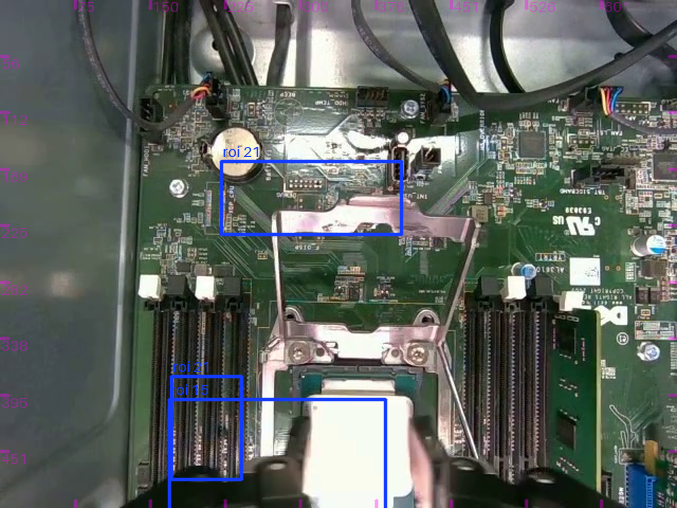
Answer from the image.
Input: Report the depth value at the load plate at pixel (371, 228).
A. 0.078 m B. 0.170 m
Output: B
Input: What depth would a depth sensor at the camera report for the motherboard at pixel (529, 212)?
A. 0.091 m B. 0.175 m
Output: B
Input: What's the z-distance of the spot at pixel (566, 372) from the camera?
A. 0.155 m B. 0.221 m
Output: A
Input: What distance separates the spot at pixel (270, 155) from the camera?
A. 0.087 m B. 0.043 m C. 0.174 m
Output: C
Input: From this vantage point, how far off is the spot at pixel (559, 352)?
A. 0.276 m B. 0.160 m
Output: B
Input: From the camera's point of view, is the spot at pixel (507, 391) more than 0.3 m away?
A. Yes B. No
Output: B
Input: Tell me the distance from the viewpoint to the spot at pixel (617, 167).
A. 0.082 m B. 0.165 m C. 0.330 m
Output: B
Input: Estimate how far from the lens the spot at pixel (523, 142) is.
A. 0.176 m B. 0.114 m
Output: A
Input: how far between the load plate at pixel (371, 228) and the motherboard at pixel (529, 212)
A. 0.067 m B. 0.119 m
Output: A
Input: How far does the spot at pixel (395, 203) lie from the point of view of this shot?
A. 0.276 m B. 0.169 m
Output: B
